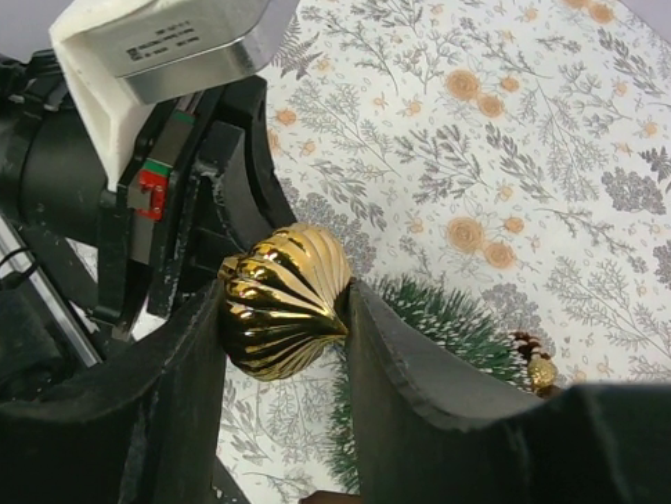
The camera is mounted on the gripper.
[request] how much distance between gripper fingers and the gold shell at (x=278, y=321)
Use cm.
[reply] Around 1.6 centimetres, I'd say.
